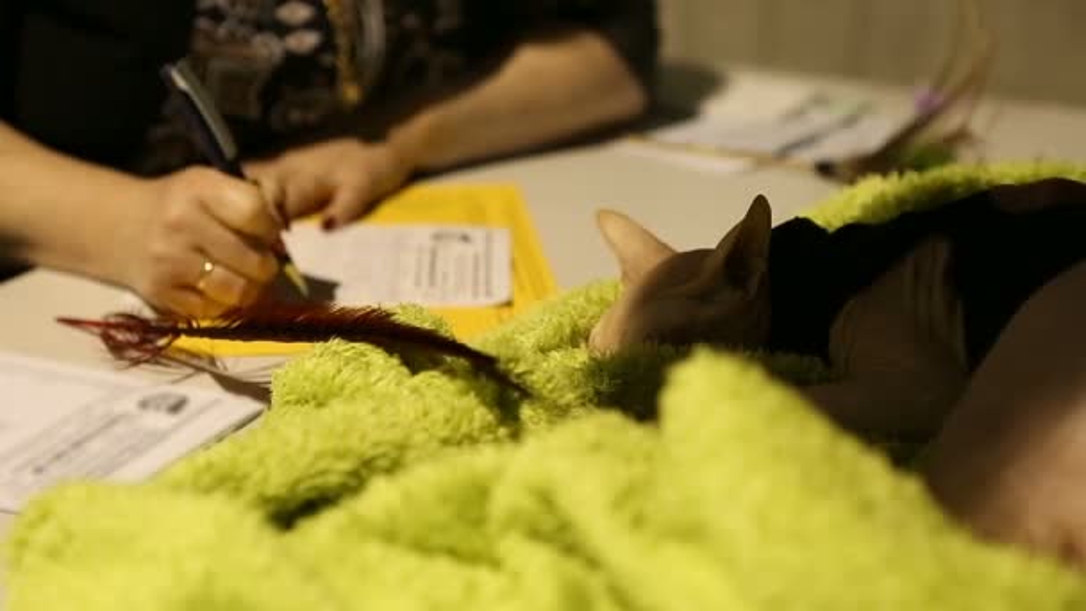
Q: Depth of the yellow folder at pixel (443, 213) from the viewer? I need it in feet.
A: The range from the camera to the yellow folder at pixel (443, 213) is 4.3 ft.
